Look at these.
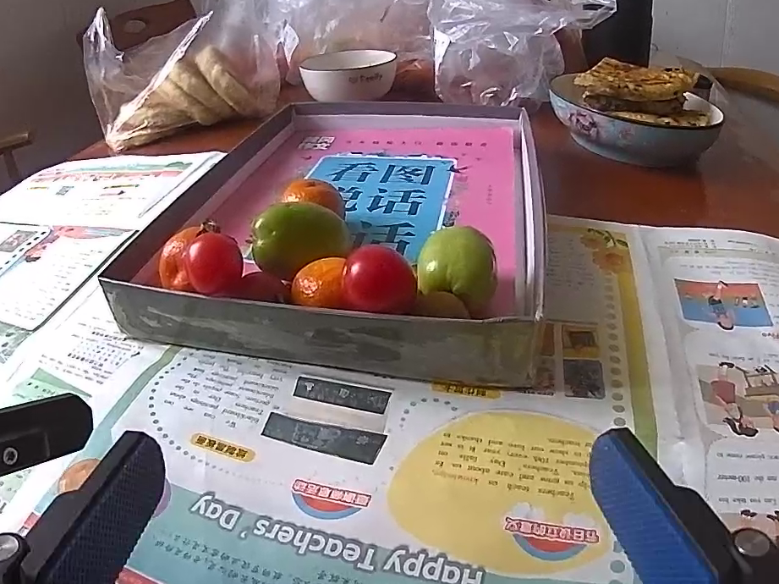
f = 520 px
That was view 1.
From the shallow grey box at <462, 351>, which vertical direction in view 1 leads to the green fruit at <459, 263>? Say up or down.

Up

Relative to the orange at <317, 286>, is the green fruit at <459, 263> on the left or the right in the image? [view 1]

Right

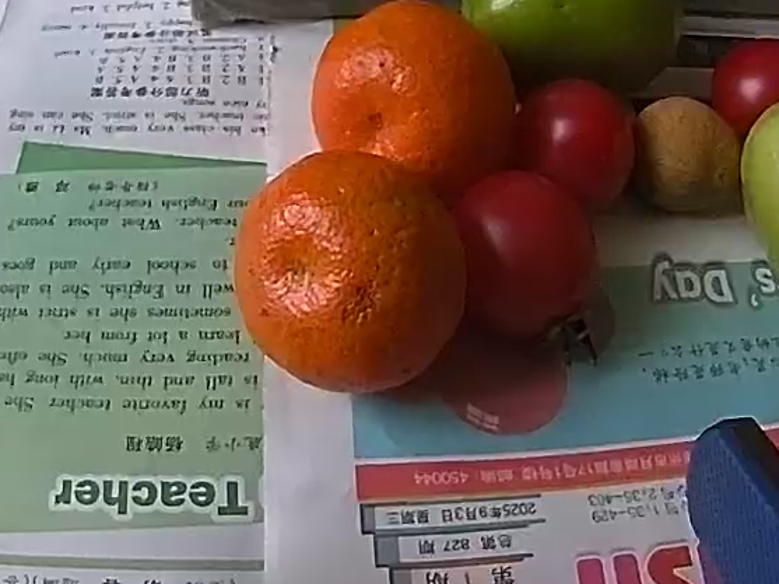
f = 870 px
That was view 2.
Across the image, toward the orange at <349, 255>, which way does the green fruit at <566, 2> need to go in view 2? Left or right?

Left

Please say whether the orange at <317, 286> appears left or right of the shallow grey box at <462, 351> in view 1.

Left

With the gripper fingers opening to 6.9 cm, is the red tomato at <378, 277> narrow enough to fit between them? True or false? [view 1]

True

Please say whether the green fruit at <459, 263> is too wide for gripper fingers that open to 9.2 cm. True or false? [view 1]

False

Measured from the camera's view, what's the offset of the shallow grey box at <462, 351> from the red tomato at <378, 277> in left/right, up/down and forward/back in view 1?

Right: 3.5 cm, then down: 3.0 cm, then forward: 0.2 cm

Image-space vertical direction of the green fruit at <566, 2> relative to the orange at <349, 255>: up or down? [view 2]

Up

